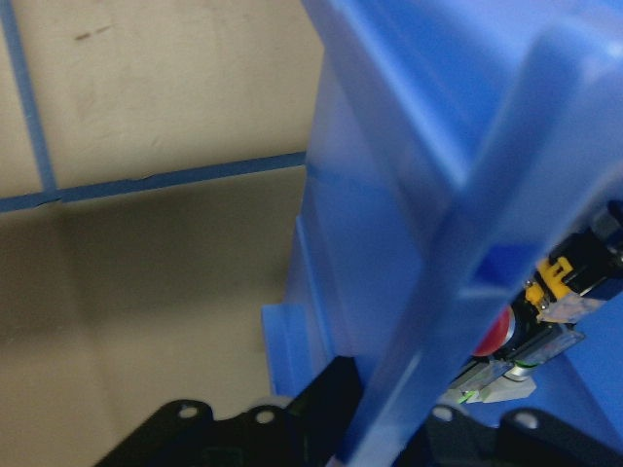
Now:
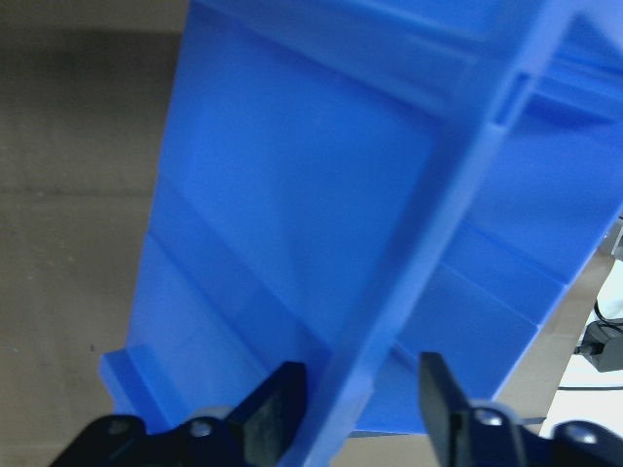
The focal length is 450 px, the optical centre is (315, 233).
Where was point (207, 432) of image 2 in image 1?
on the gripper
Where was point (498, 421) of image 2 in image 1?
on the gripper
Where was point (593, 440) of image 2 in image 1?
on the gripper
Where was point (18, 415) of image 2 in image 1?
out of view
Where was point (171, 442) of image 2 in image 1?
on the gripper
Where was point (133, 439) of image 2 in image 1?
on the gripper
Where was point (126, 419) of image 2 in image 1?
on the gripper
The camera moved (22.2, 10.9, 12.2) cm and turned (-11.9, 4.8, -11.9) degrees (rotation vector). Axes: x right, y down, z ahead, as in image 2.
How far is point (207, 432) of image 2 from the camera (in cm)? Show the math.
Same point in image 1: it moves with the camera, so can't triangulate
Estimated depth: about 10.4 cm
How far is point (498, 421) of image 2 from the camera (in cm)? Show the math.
Same point in image 1: it moves with the camera, so can't triangulate
Estimated depth: about 10.4 cm
